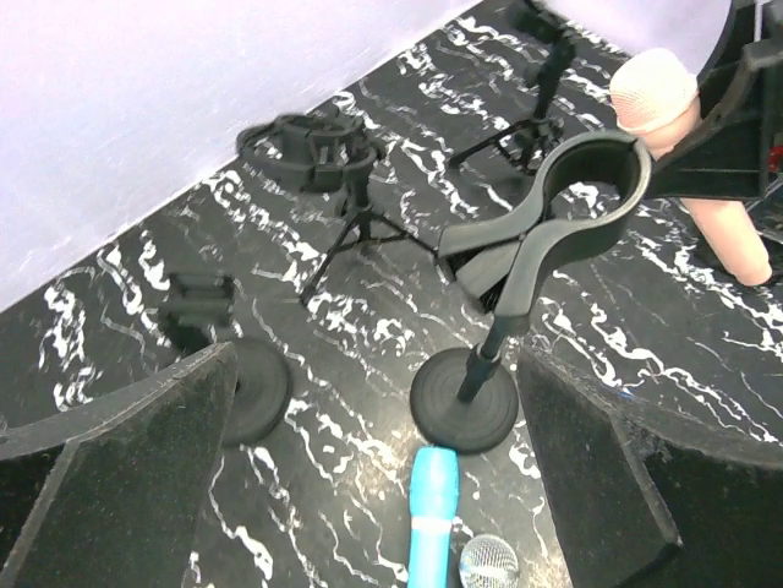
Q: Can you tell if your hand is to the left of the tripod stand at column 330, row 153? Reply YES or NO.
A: NO.
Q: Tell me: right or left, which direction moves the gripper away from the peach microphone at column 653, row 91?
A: left
